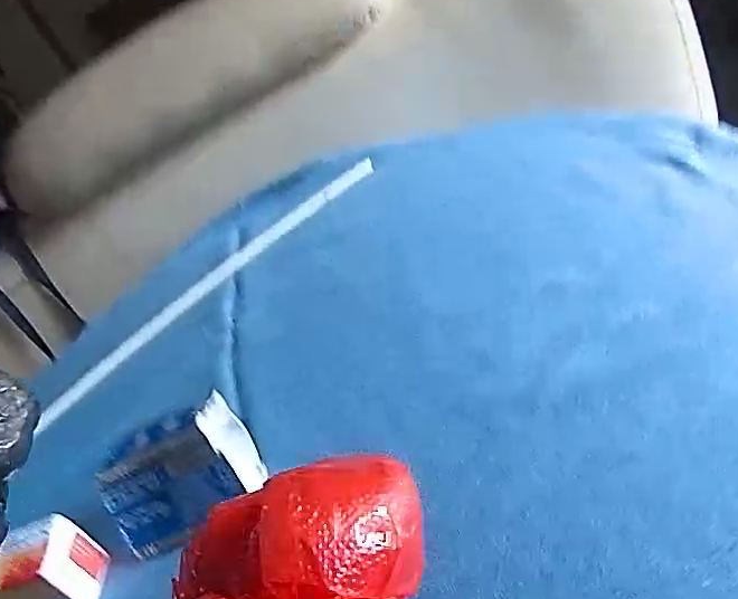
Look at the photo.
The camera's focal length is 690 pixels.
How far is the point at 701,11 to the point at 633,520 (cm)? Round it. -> 256 cm.
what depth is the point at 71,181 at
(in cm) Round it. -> 75 cm.
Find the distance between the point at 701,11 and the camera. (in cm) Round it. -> 219 cm.
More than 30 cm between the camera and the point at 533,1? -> Yes.
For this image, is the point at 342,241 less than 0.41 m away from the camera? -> No.
